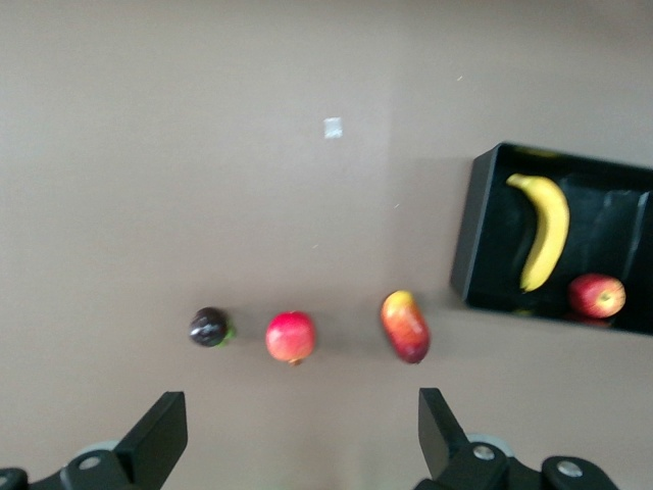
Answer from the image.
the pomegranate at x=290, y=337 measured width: 77 mm
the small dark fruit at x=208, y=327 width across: 68 mm
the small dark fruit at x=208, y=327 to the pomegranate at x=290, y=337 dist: 127 mm
